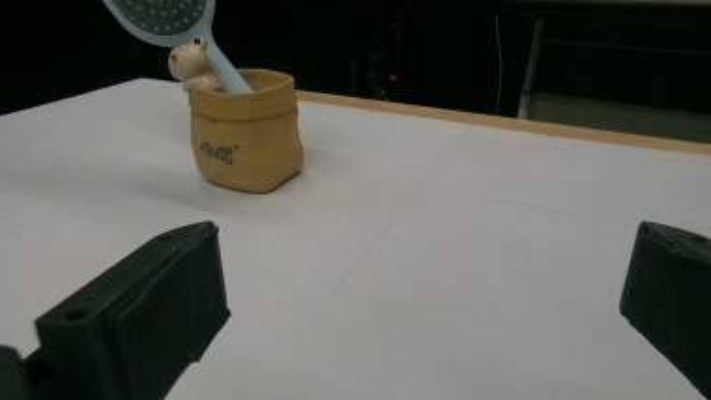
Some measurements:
Q: If the camera had to dodge the hairbrush, which way should it dodge, left or right?
[A] right
[B] left
A: [A]
Q: Would shoving the hairbrush rightward bring it closer to the middle of the picture?
[A] no
[B] yes
A: [B]
